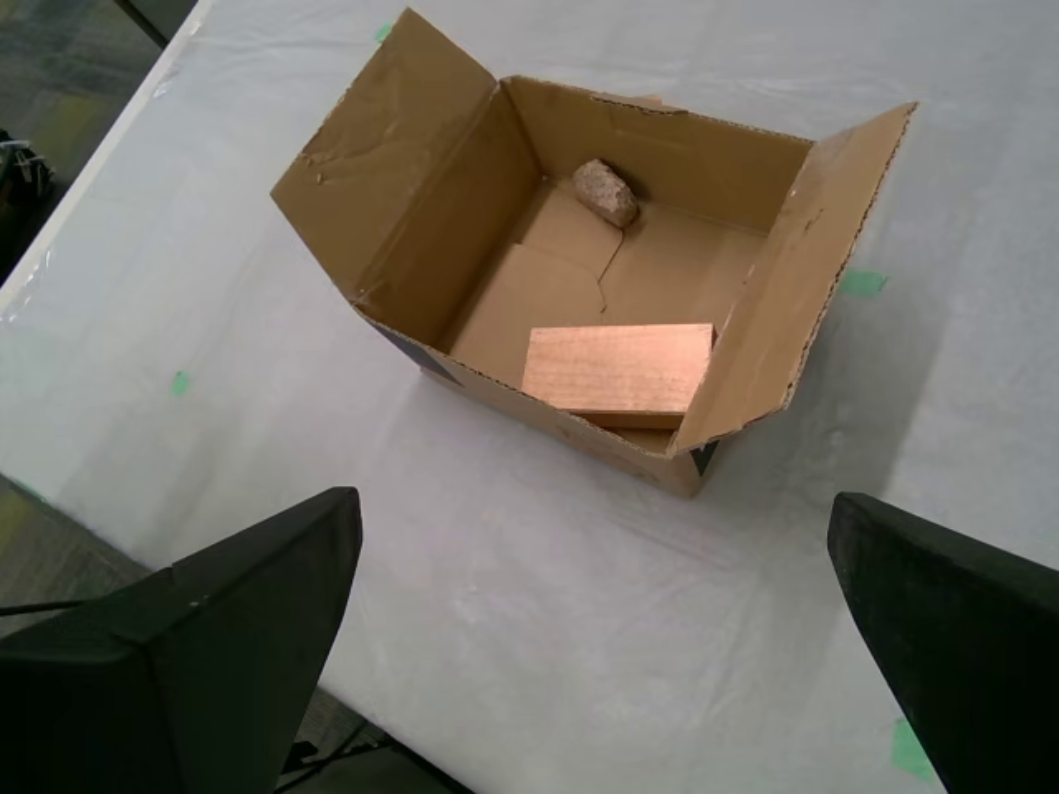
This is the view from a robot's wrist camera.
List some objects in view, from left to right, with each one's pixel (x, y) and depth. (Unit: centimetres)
cardboard box: [434, 196]; 44.9 cm
brown rock: [601, 189]; 48.0 cm
wooden block: [609, 376]; 41.8 cm

